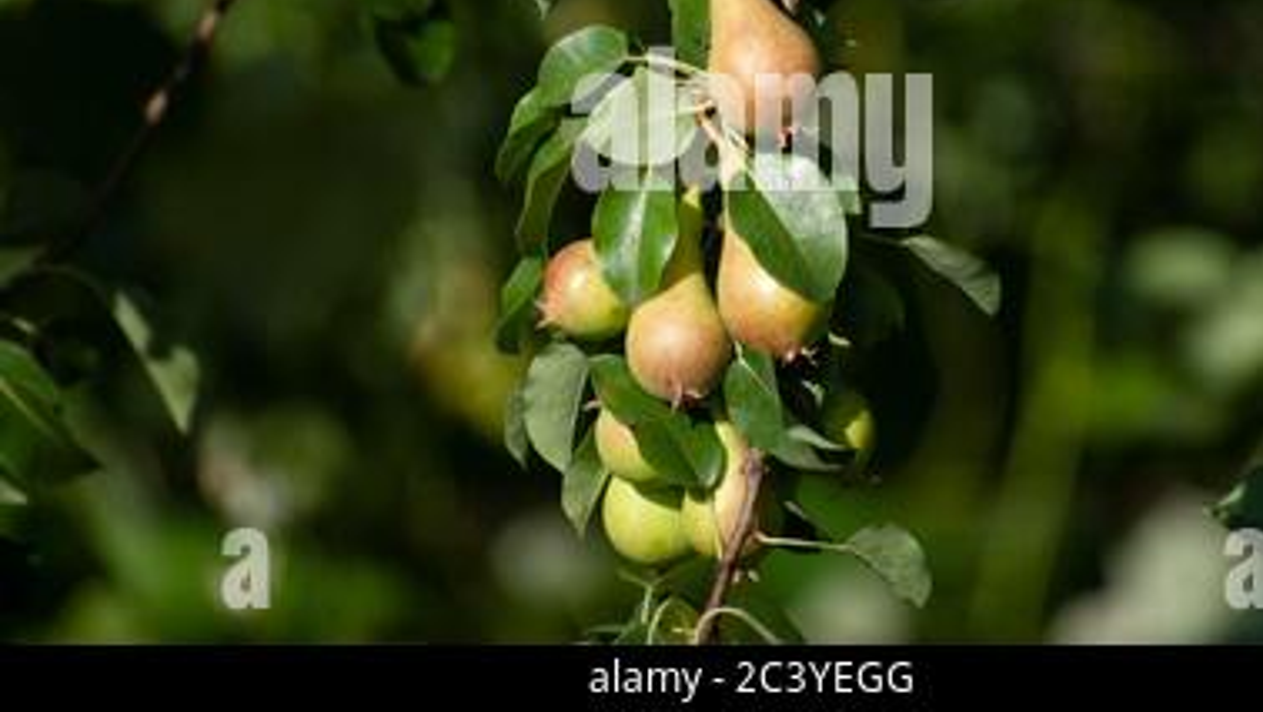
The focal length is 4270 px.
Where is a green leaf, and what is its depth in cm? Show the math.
Pixel: (162, 362)
Edges: (118, 295), (192, 419)
Size in pixels = sqrt((192 - 118)^2 + (419 - 295)^2) = 144 px
Physical size: about 6.1 cm
Distance from the camera = focal length * physical size / size in pixels = 4270 * 6.1 / 144 = 180.9 cm
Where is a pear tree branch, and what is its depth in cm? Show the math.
Pixel: (733, 546)
Edges: (703, 643), (760, 452)
Size in pixels = sqrt((760 - 703)^2 + (643 - 452)^2) = 199 px
Physical size: about 7.0 cm
Distance from the camera = focal length * physical size / size in pixels = 4270 * 7.0 / 199 = 150.2 cm
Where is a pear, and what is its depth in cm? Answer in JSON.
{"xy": [753, 48], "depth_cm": 143.6}
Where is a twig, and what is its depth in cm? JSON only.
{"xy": [178, 75], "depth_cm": 187.0}
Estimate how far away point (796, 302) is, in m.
1.435
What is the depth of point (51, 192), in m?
1.868
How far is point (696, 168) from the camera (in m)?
1.483
